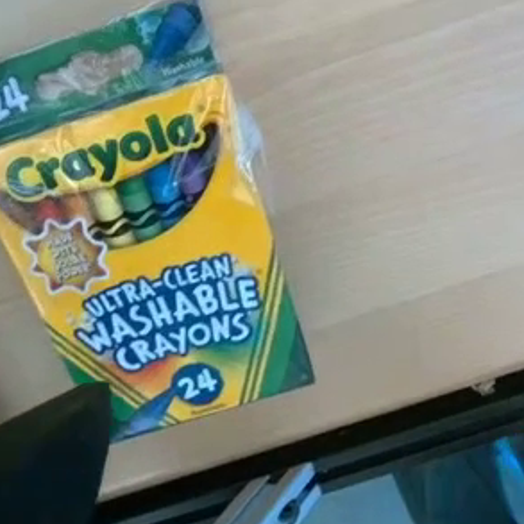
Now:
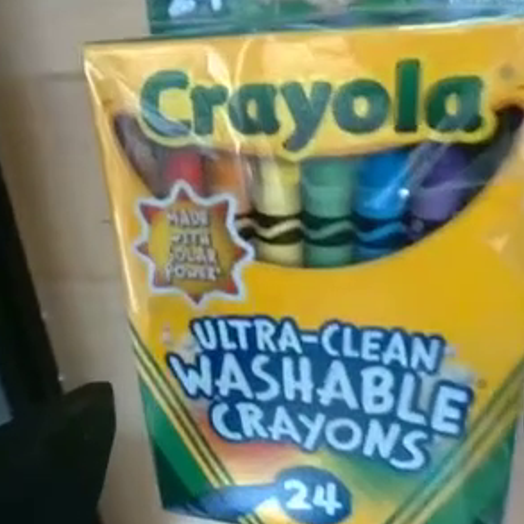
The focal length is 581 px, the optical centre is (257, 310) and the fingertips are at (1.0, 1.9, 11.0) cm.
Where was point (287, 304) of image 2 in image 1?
[136, 269]
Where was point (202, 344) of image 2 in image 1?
[95, 314]
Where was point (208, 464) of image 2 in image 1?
[127, 394]
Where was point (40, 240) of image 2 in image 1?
out of view
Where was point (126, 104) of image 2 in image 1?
out of view
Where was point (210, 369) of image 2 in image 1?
[105, 329]
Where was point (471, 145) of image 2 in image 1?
[198, 148]
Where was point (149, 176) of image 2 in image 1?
[25, 223]
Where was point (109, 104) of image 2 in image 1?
out of view
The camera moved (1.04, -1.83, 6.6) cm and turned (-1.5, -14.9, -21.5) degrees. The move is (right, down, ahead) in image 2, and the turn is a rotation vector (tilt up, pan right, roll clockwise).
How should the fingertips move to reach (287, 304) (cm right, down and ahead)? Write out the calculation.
Match in image 1: (136, 269)
Lens distortion: small
Corrected for the turn = (136, 269) rotated by (1.5, 14.9, 21.5) degrees = (311, 242)
Parallax in y = 242 − 304 = -62 px
Pixels from centre = 242 − 310 = -68 px
Depth = (focal length × move down − pixels from centre × move ahead) ÷ parallax = (581 × (-1.83) − (-68) × 6.6) ÷ (-62) = (-1063.23 − (-448.8)) ÷ (-62) = -614.43 ÷ (-62) = 9.9 cm
Right of the camera = (x − centre x) × depth ÷ focal length = (287 − 257) × 9.9 ÷ 581 = 0.5 cm
Down from the camera = (y − centre y) × depth ÷ focal length = (304 − 310) × 9.9 ÷ 581 = -0.1 cm
Offset = (right, down, depth) − fingertips = (0.5, -0.1, 9.9) − (1.0, 1.9, 11.0) = (-0.5, -2.0, -1.1) cm
Between the fingers? no
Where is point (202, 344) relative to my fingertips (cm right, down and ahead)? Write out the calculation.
Match in image 1: (95, 314)
Lens distortion: small
Corrected for the turn = (95, 314) rotated by (1.5, 14.9, 21.5) degrees = (259, 269)
Parallax in y = 269 − 344 = -75 px
Pixels from centre = 269 − 310 = -41 px
Depth = (focal length × move down − pixels from centre × move ahead) ÷ parallax = (581 × (-1.83) − (-41) × 6.6) ÷ (-75) = (-1063.23 − (-270.6)) ÷ (-75) = -792.63 ÷ (-75) = 10.6 cm
Right of the camera = (x − centre x) × depth ÷ focal length = (202 − 257) × 10.6 ÷ 581 = -1.0 cm
Down from the camera = (y − centre y) × depth ÷ focal length = (344 − 310) × 10.6 ÷ 581 = 0.6 cm
Offset = (right, down, depth) − fingertips = (-1.0, 0.6, 10.6) − (1.0, 1.9, 11.0) = (-2.0, -1.3, -0.4) cm
Between the fingers? maybe
